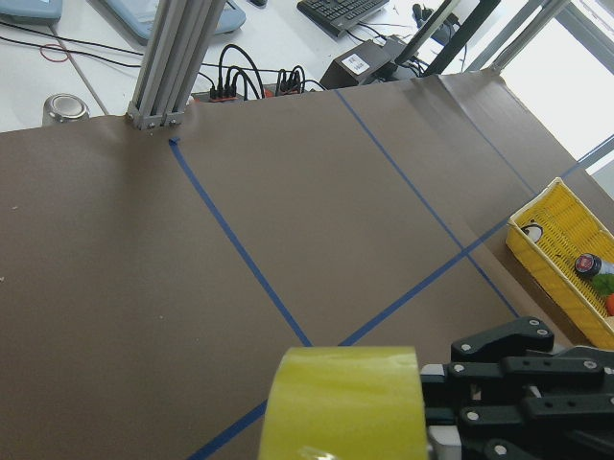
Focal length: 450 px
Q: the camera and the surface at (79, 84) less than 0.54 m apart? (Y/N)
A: N
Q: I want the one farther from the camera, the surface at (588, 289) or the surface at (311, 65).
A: the surface at (311, 65)
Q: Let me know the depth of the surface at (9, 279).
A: 0.406 m
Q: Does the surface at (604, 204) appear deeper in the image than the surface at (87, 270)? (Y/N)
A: Y
